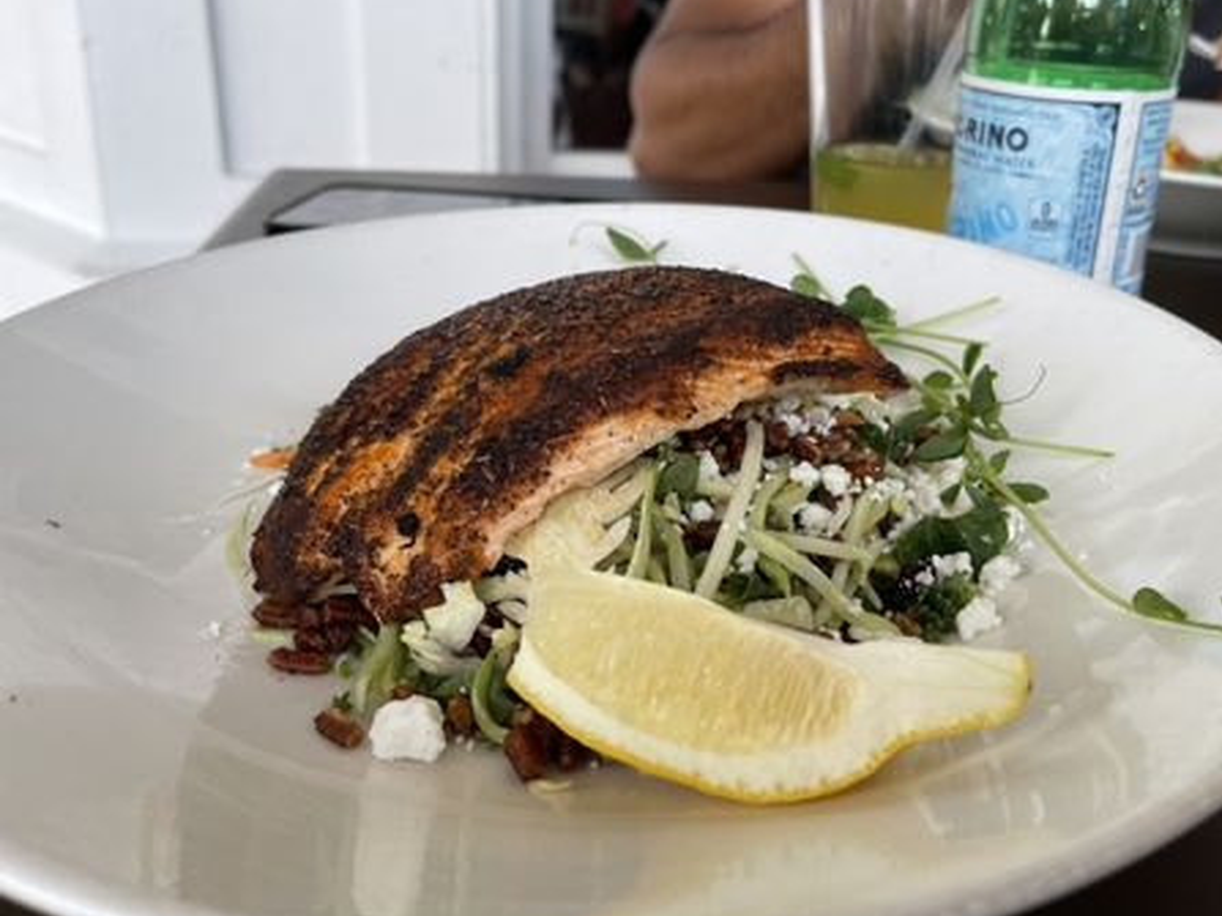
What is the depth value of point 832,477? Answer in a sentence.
It's roughly 44.3 cm from the lens.

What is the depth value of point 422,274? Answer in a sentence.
It's roughly 52.6 cm from the lens.

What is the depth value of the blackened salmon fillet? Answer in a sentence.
It's roughly 41.6 cm from the lens.

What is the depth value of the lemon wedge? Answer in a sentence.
It's roughly 36.0 cm from the lens.

